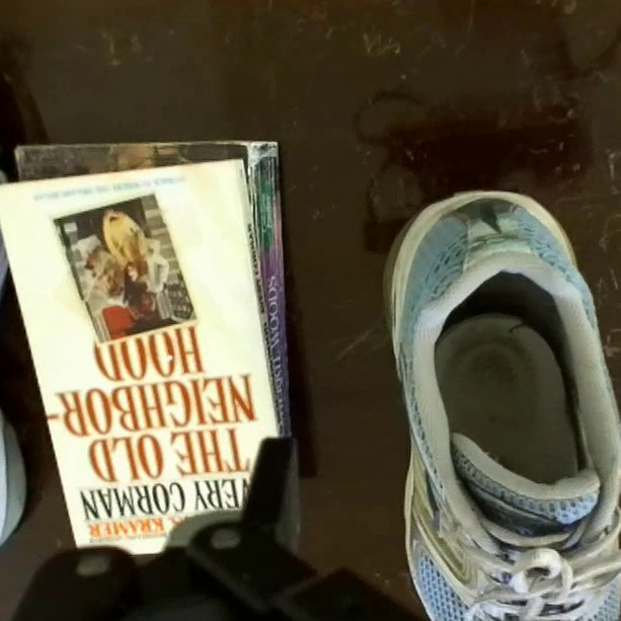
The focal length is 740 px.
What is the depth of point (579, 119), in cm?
32.7
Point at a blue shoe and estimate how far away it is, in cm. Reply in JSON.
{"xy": [516, 558], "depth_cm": 27.7}
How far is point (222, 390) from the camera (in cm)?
33.0
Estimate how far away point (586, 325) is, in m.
0.270
